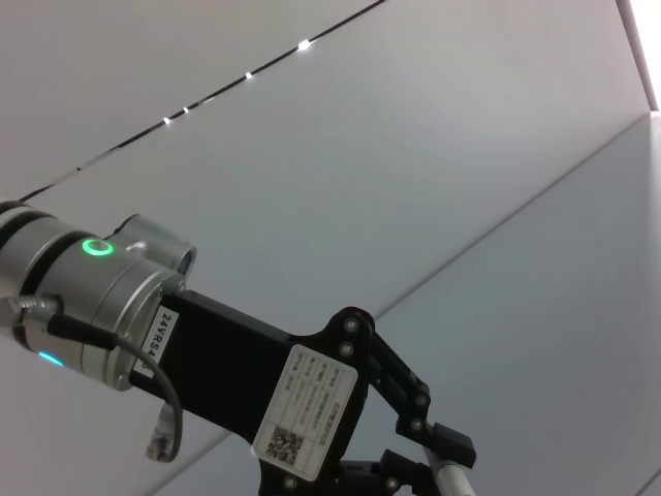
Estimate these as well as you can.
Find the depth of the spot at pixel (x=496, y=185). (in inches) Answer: 35.8 in
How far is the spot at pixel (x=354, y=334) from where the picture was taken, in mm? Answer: 256 mm
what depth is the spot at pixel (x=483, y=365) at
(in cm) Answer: 70.3 cm
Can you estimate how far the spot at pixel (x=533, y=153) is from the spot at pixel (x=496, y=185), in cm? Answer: 8.0 cm
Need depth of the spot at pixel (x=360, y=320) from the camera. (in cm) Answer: 25.6 cm
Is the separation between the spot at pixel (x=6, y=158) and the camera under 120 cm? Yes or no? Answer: yes
